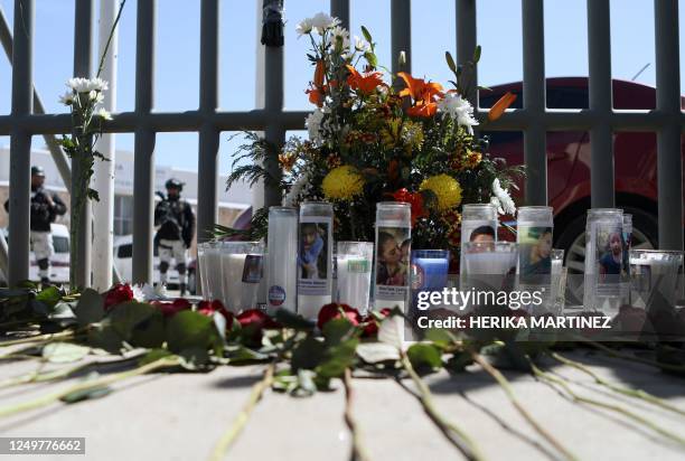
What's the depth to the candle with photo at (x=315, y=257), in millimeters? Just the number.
1886
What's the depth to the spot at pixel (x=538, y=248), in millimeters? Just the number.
1963
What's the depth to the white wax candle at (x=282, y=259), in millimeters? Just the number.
1933
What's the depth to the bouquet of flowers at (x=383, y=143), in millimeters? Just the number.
2236
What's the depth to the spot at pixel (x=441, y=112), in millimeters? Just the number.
2342
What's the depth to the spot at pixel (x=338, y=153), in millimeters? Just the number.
2291
